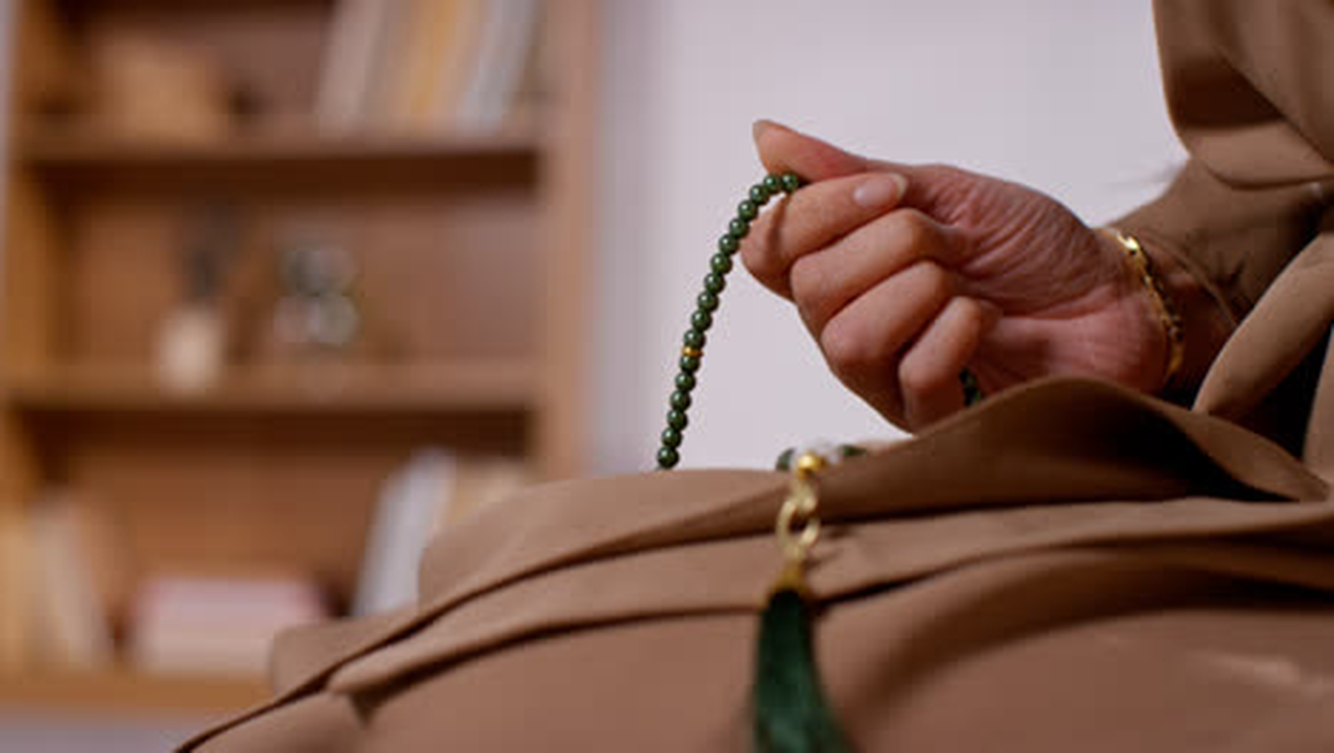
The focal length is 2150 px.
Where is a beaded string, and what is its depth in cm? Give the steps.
Location: (711, 309)
Endpoints: (659, 469), (799, 178)
Size in the image = sqrt((799 - 659)^2 + (469 - 178)^2) = 323 px
Real size ≈ 8.3 cm
Distance = focal length * real size / size in the image = 2150 * 8.3 / 323 = 55.2 cm
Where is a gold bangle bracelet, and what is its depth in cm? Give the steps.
Location: (1158, 300)
Endpoints: (1115, 229), (1181, 363)
Size in the image = sqrt((1181 - 1115)^2 + (363 - 229)^2) = 149 px
Real size ≈ 4.2 cm
Distance = focal length * real size / size in the image = 2150 * 4.2 / 149 = 60.6 cm
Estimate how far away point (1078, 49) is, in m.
0.607
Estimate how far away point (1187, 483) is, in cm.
50.3
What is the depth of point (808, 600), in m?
0.477
